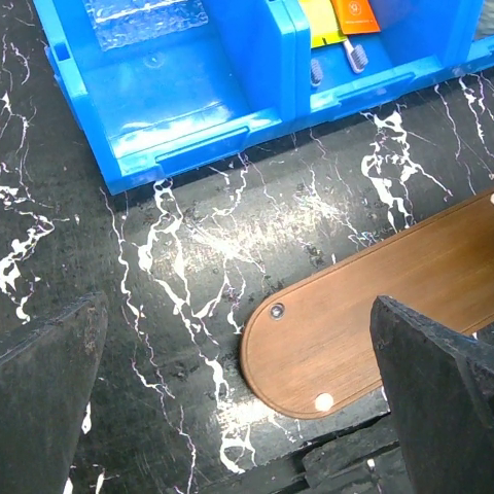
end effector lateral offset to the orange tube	right 11.1 centimeters
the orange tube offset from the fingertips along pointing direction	34.7 centimeters
